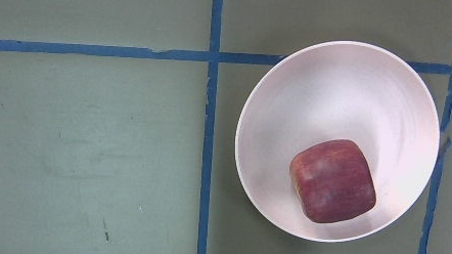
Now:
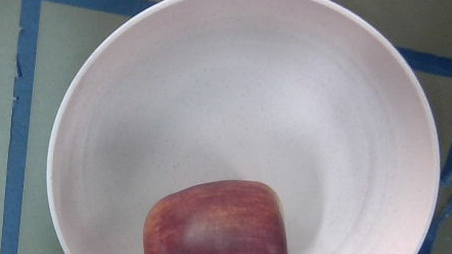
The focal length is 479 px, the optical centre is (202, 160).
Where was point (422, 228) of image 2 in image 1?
[434, 155]
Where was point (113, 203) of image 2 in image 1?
[263, 164]
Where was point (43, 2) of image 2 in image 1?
[219, 63]
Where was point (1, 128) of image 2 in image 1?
[199, 132]
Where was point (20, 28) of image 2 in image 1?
[208, 77]
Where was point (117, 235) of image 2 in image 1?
[267, 182]
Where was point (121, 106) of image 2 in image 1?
[265, 111]
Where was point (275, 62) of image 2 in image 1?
[344, 78]
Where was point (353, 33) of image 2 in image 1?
[384, 58]
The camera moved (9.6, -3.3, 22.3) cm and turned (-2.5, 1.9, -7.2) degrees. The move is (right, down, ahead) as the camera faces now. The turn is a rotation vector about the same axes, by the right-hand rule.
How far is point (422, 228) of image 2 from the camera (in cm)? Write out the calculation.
Match in image 1: (434, 155)
Lens distortion: small
Without the rotation = (434, 155) rotated by (2.5, -1.9, 7.2) degrees = (415, 162)
Shift in y = 162 - 228 = -66 px
Pixels from centre = 162 - 160 = 2 px
Depth = (focal length × move down - pixels from centre × move ahead) / shift = (479 × (-3.3) - 2 × 22.3) / (-66) = (-1580.7 - 44.6) / (-66) = -1625.3 / (-66) = 24.6 cm
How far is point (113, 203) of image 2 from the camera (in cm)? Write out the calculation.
Match in image 1: (263, 164)
Lens distortion: small
Without the rotation = (263, 164) rotated by (2.5, -1.9, 7.2) degrees = (247, 150)
Shift in x = 247 - 113 = 134 px
Pixels from centre = 247 - 202 = 45 px
Depth = (focal length × move right - pixels from centre × move ahead) / shift = (479 × 9.6 - 45 × 22.3) / 134 = (4598.4 - 1003.5) / 134 = 3594.9 / 134 = 26.8 cm
